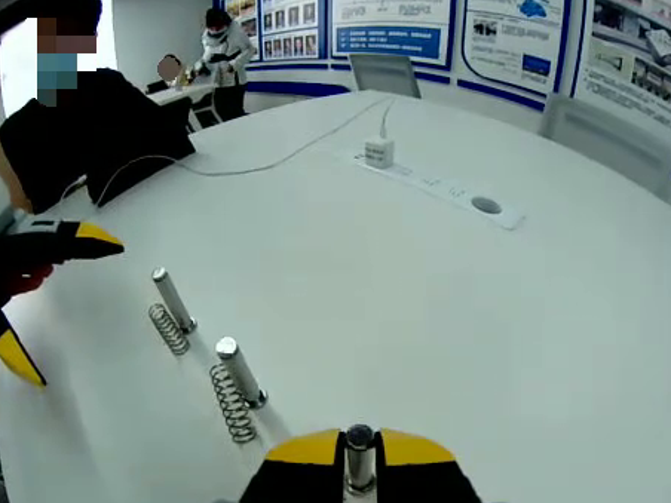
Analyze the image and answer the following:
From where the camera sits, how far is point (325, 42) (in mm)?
2435

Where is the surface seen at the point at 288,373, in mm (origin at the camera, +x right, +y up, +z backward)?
(-31, -78, -190)

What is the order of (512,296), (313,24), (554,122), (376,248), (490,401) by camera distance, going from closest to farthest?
(490,401)
(512,296)
(376,248)
(554,122)
(313,24)

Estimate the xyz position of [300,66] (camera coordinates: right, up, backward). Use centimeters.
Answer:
(-38.8, 191.3, -280.4)

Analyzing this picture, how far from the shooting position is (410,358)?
7.69 inches

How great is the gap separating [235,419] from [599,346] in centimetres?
28.3

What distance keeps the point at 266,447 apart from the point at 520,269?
0.263 metres

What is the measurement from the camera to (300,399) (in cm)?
17.5

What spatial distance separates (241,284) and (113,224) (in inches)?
10.79

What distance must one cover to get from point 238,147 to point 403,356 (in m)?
0.506

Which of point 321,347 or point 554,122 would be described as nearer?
point 321,347

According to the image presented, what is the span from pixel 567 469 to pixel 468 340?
11.9 cm

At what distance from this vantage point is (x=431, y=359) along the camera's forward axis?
193 millimetres

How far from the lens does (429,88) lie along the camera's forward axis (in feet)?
6.579

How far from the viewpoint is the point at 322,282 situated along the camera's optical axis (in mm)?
256

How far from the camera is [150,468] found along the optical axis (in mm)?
132

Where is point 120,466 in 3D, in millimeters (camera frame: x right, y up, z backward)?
(-143, -130, -129)

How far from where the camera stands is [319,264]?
27.5cm

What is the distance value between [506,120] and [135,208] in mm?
2078

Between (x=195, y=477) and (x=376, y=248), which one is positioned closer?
(x=195, y=477)

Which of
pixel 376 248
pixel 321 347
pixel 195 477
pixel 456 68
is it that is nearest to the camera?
pixel 195 477

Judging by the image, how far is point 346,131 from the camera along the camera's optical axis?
0.598 metres

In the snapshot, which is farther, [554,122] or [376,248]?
[554,122]
